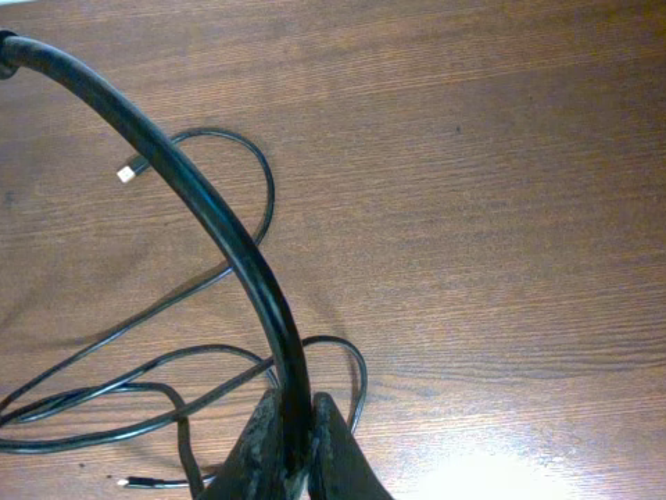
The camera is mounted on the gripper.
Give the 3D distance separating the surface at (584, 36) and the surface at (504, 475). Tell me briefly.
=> I'd say 0.401 m.
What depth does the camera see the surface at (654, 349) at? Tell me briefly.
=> I'd say 0.394 m.
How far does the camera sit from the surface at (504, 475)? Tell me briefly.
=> Approximately 0.377 m.
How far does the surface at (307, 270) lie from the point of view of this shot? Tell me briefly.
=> 0.397 m or so.
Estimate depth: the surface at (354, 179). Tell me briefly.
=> Estimated at 0.410 m.
